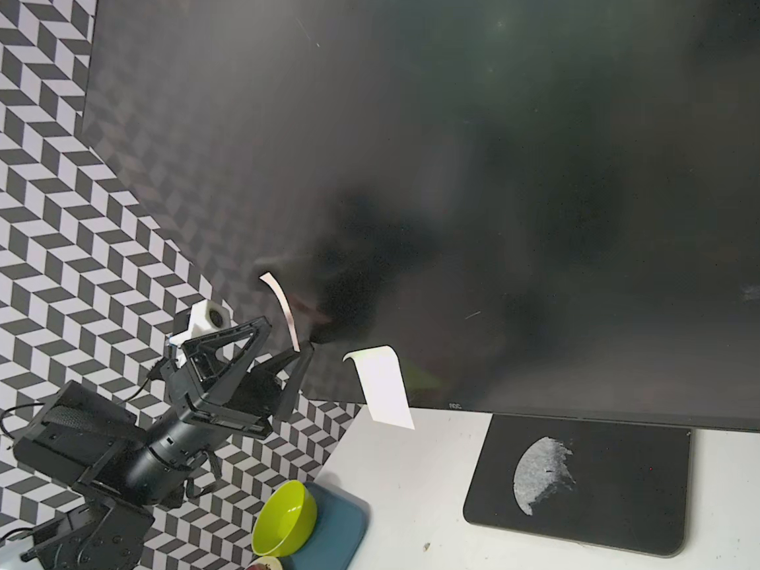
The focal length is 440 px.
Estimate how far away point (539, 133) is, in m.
0.18
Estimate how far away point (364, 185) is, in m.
0.25
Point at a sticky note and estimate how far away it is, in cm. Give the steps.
Location: (375, 361)
Edge pixels: (368, 348), (385, 423)
Size in pixels = sqrt((385 - 368)^2 + (423 - 348)^2) = 77 px
Physical size: about 6.5 cm
Depth = focal length * physical size / size in pixels = 440 * 6.5 / 77 = 37.1 cm
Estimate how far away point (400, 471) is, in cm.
62.1
